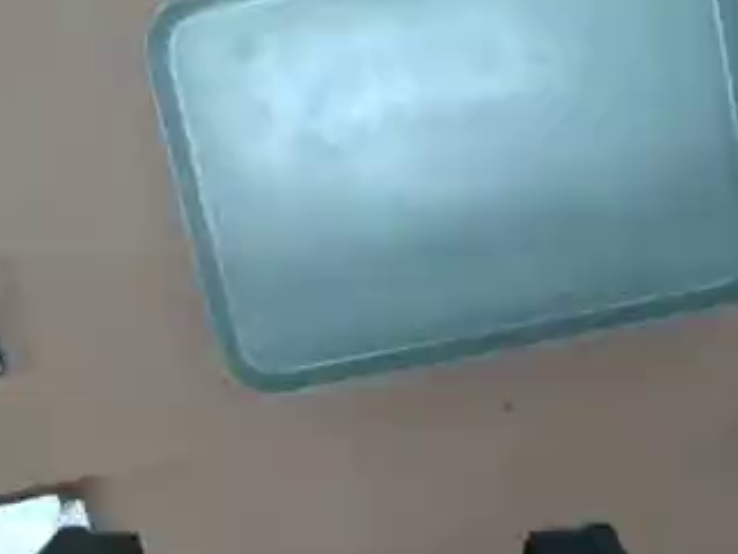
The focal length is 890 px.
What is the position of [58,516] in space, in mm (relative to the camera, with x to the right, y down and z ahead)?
(-188, 145, 545)

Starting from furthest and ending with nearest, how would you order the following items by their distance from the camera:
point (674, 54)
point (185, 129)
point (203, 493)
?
point (203, 493) → point (185, 129) → point (674, 54)

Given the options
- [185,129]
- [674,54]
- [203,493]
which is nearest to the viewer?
[674,54]

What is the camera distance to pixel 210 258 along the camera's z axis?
0.564 m

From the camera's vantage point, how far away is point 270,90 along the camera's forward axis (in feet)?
1.786

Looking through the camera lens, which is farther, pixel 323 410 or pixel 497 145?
pixel 323 410

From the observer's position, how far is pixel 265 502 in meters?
0.587

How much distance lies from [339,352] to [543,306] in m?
0.131

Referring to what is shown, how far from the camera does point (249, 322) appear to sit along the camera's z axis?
0.568 metres

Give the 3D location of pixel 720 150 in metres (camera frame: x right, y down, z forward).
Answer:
(0.211, -0.076, 0.525)

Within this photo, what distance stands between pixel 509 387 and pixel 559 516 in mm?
92

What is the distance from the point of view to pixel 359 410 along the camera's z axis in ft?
1.875

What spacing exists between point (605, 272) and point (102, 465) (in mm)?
349

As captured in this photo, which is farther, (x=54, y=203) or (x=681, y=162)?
(x=54, y=203)

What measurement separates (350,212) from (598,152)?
155mm

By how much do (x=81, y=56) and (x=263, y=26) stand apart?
11.5 cm

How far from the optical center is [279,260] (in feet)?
1.837

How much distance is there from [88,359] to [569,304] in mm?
310

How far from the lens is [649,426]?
1.827 ft

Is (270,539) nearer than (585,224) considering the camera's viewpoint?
No

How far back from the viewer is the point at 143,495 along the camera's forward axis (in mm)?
594

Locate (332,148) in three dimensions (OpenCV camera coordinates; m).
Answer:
(-0.022, -0.079, 0.546)

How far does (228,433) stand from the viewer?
58.2 centimetres
